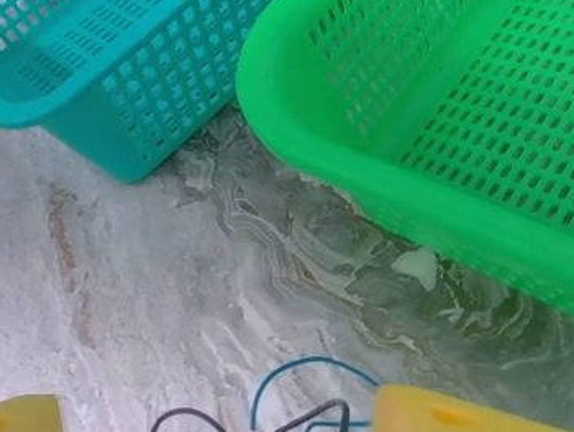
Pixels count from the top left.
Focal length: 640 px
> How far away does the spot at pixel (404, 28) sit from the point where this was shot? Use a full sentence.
Relative to the camera, the spot at pixel (404, 28) sits at a depth of 33.0 cm.
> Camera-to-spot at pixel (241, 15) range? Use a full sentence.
Along the camera's viewing axis, the spot at pixel (241, 15) is 33.7 cm out.
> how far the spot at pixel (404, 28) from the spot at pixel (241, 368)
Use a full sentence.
The actual distance between the spot at pixel (404, 28) and the spot at pixel (241, 368) is close to 18.6 cm.
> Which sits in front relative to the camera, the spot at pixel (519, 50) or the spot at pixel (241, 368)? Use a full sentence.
Between the spot at pixel (241, 368) and the spot at pixel (519, 50), the nearer to the camera turns out to be the spot at pixel (241, 368).
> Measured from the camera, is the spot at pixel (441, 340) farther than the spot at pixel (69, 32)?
Nope
